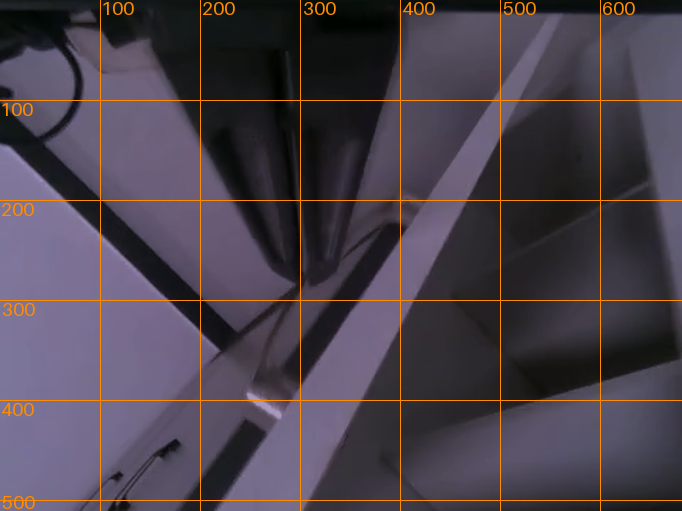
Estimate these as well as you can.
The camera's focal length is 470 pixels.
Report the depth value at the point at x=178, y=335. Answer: 117.1 cm
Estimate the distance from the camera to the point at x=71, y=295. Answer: 118.5 cm
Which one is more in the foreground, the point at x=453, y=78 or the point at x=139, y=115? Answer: The point at x=453, y=78
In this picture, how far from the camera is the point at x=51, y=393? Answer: 107.8 cm
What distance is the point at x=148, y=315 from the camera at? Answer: 119.5 cm
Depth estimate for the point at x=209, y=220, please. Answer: 117.2 cm
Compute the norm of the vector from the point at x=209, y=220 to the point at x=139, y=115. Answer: 29.3 cm
